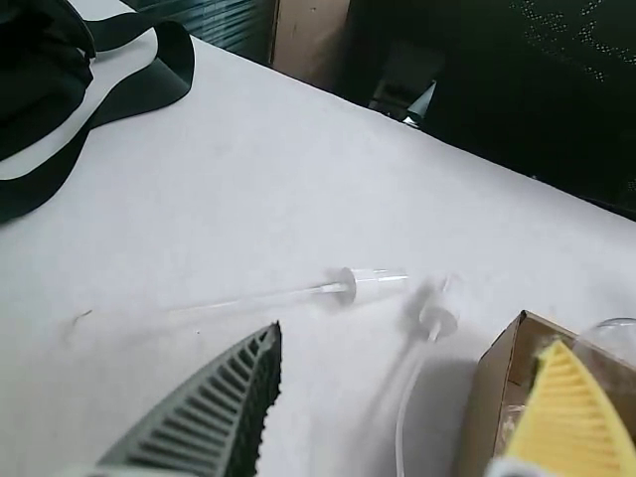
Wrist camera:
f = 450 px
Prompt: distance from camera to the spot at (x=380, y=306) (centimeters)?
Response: 28.2 cm

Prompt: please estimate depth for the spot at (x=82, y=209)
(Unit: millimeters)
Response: 285 mm

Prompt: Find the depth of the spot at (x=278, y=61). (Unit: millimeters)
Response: 1030 mm

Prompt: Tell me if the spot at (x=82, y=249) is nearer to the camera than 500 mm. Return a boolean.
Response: true

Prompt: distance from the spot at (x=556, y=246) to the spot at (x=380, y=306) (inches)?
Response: 6.9 in

